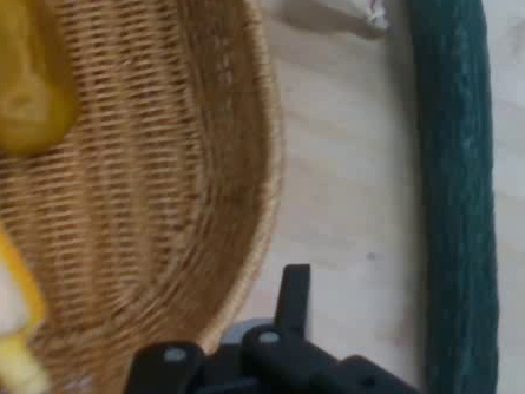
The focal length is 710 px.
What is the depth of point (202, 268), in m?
0.359
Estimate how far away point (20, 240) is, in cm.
36.4
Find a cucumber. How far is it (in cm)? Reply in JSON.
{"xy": [447, 19], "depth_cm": 35.7}
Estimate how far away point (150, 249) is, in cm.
36.5
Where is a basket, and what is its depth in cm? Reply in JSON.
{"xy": [140, 222], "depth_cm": 36.7}
